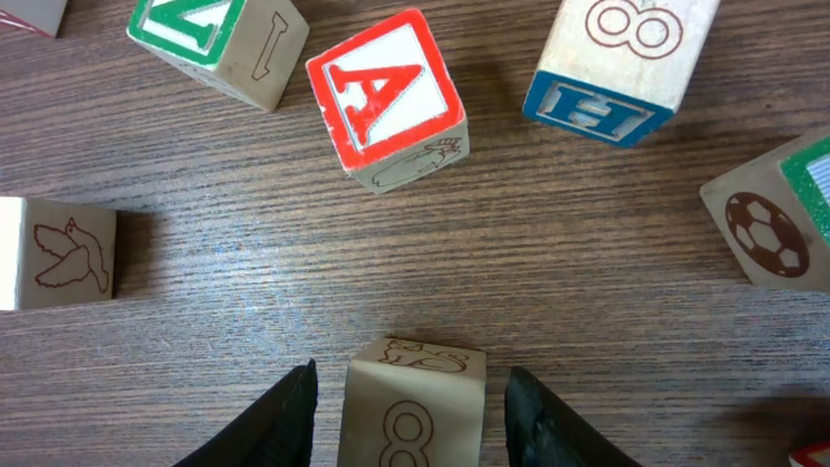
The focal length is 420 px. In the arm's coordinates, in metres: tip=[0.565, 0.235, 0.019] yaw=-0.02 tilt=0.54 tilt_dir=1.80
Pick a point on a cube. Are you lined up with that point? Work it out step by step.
Cube: pixel (381, 83)
Where the gripper would land: (410, 386)
Offset right in the image ~ -0.006 m
Offset up in the image ~ 0.068 m
Image right, in the arm's axes = (cos(yaw), sin(yaw)) = (cos(-0.02), sin(-0.02)) = (1.000, -0.020)
Image up, in the arm's axes = (-sin(yaw), cos(yaw)) = (0.020, 1.000)
Move = offset right * image right + offset up * image up = -0.006 * (1.000, -0.020) + 0.068 * (0.020, 1.000) = (-0.005, 0.068) m
Goal = tip + move = (0.565, 0.235) + (-0.005, 0.068) = (0.560, 0.303) m
Distance to move = sqrt((-0.005)**2 + 0.068**2) = 0.068 m
Lined up (within 0.02 m)? 0.068 >= 0.02, so no
